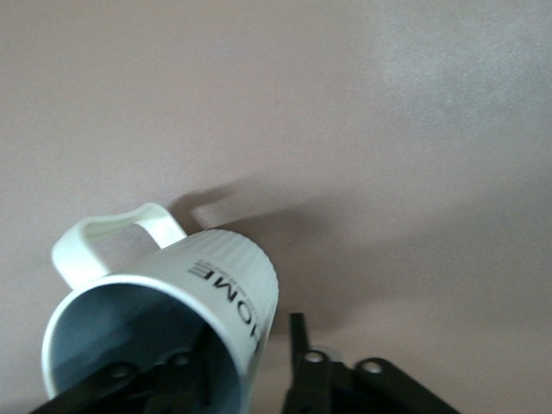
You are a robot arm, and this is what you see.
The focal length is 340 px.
- Euclidean the point at (387, 260)–the mug at (165, 320): 12.9 cm
- the mug at (165, 320) observed depth: 18.0 cm
- the point at (31, 325) depth value: 22.9 cm
- camera depth of the point at (339, 288): 19.9 cm
- more remote of the point at (236, 259) and the point at (373, 385): The point at (236, 259)
- the point at (253, 352) camera distance: 12.5 cm
- camera depth of the point at (387, 260): 19.2 cm
